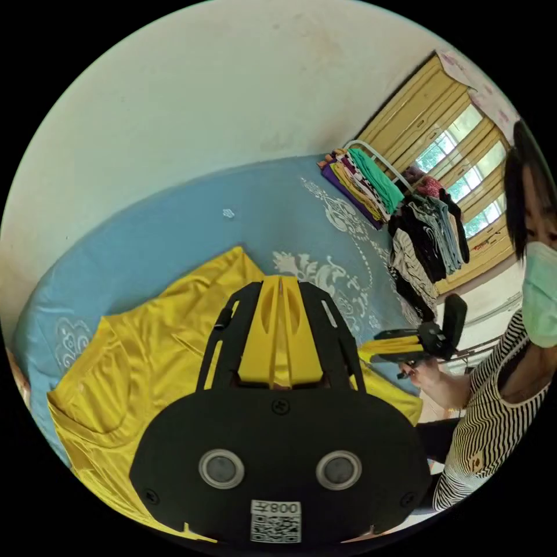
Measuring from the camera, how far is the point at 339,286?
415 millimetres

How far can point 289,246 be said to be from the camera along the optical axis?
0.390 meters

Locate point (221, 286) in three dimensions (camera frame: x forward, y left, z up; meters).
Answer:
(0.268, 0.099, -0.006)

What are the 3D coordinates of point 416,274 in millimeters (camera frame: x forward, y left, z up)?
(585, -614, 37)

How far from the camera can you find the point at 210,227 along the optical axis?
1.035 ft

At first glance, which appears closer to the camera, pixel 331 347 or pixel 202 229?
pixel 331 347

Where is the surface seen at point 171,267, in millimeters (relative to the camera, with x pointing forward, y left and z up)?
(248, 190, 26)

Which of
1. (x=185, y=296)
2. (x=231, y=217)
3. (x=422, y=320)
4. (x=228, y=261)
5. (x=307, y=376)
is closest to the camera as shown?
(x=307, y=376)

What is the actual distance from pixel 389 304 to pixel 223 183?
655mm

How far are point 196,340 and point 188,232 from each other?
20.7 centimetres

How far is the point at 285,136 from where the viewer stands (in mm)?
504

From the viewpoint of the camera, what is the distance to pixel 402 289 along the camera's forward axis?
0.550m

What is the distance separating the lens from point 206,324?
23.4cm

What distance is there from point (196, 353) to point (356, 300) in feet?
1.323

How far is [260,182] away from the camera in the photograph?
0.459 meters

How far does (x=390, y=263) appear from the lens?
1.944ft

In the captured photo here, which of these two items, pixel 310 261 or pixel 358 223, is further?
pixel 358 223

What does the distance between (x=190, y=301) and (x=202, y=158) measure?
15.73 inches

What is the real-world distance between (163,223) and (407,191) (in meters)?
1.697

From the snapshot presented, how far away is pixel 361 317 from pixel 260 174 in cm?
55.1

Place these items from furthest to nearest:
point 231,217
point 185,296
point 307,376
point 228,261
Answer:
point 231,217, point 228,261, point 185,296, point 307,376

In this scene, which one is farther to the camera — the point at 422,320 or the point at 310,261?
the point at 422,320

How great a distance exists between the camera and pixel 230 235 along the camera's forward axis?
32.7 centimetres
